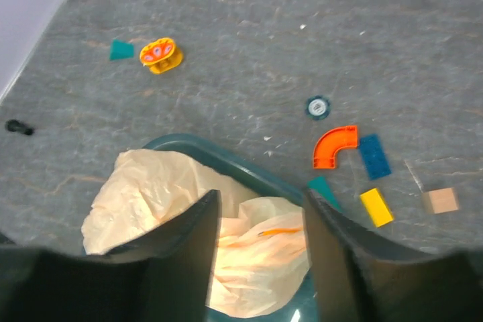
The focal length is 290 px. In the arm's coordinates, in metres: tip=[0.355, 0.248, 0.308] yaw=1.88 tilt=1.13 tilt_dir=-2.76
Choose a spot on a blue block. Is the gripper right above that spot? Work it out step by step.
Blue block: pixel (373, 155)
Spot straight below the gripper: (284, 213)
Error right in the picture ≈ 0.122 m
Error up in the picture ≈ 0.089 m
Picture right, in the arm's axes = (cos(yaw), sin(yaw)) = (cos(1.88), sin(1.88)) = (-0.304, 0.953)
Picture up, in the arm's axes = (-sin(yaw), cos(yaw)) = (-0.953, -0.304)
Move = error right · picture right + error up · picture up = 0.122 · (-0.304, 0.953) + 0.089 · (-0.953, -0.304) = (-0.122, 0.089) m
Goal = tip + move = (0.355, 0.248) + (-0.122, 0.089) = (0.233, 0.337) m
Length of the move = √((-0.122)² + 0.089²) = 0.151 m
Lined up (within 0.02 m)? 0.151 ≥ 0.02, so no
